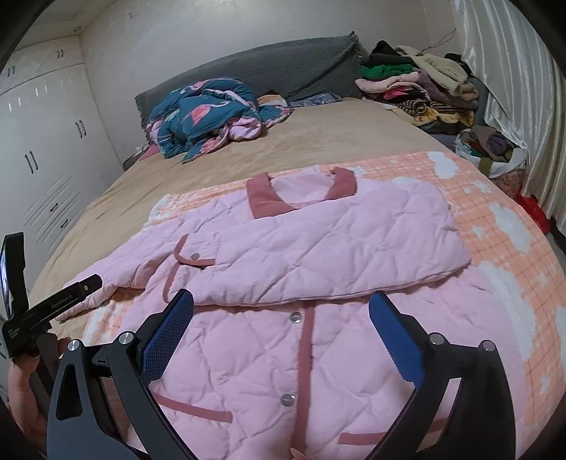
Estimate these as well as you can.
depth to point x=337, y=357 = 189 millimeters
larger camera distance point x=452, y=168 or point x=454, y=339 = point x=452, y=168
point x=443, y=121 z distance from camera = 1042 millimeters
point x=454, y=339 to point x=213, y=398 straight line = 265 millimeters
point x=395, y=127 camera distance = 779 millimeters
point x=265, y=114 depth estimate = 1147 millimeters
